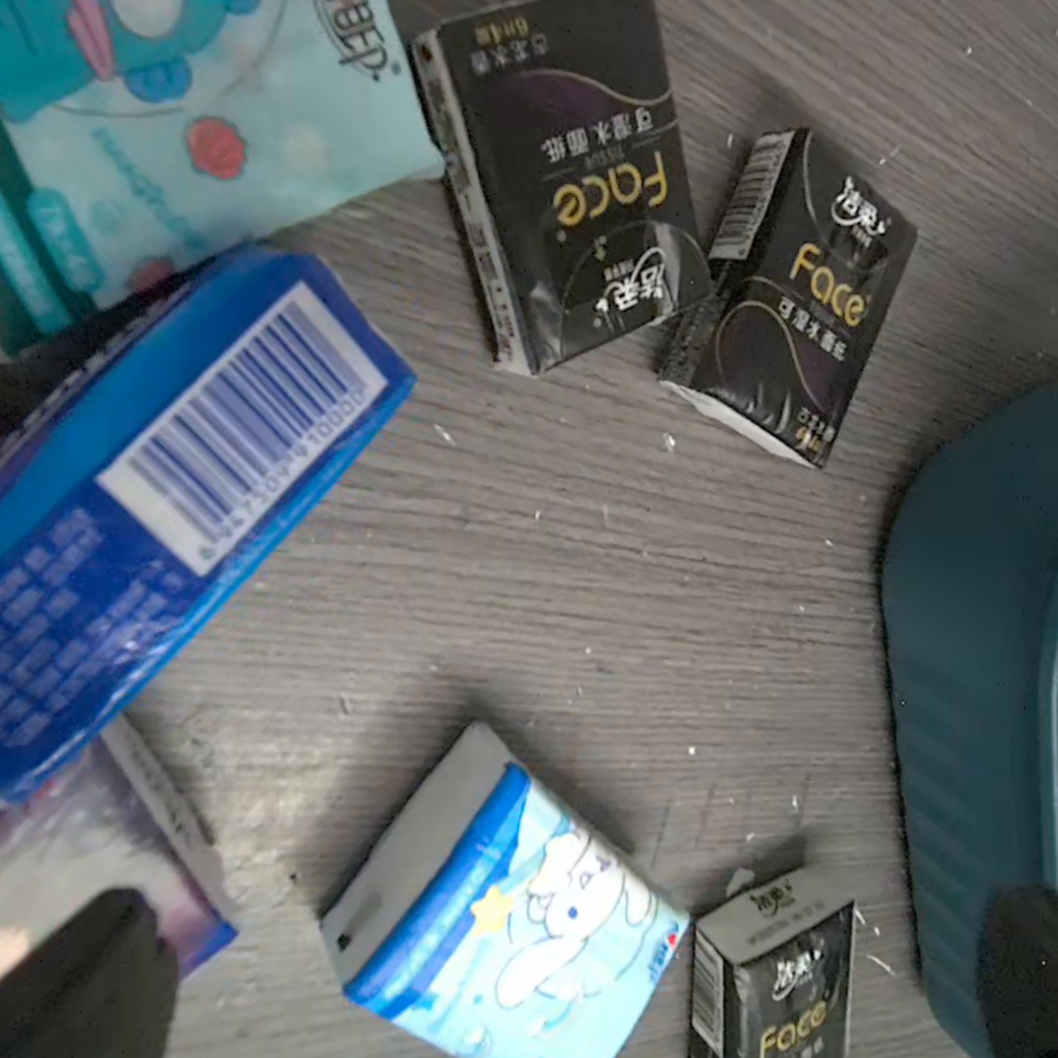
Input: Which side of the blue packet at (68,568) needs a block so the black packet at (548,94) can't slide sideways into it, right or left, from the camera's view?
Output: right
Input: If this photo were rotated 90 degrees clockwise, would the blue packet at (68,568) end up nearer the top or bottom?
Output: top
